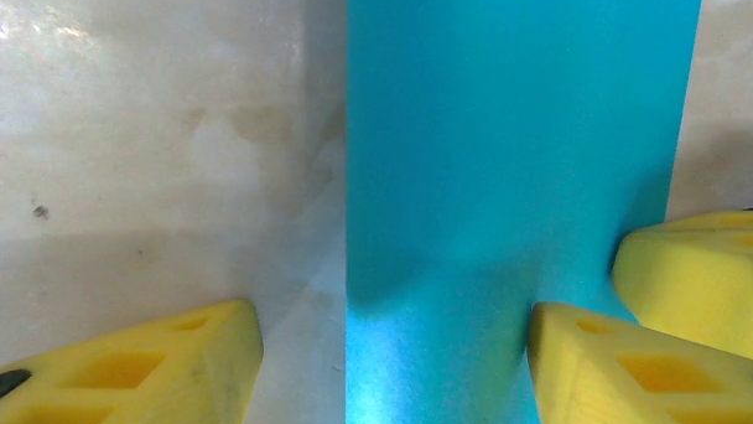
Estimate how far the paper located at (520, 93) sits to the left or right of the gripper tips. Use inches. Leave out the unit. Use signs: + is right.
1.0
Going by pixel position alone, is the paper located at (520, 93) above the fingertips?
yes
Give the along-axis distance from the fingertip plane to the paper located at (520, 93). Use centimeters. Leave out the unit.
2.2
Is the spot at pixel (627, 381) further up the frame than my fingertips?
no
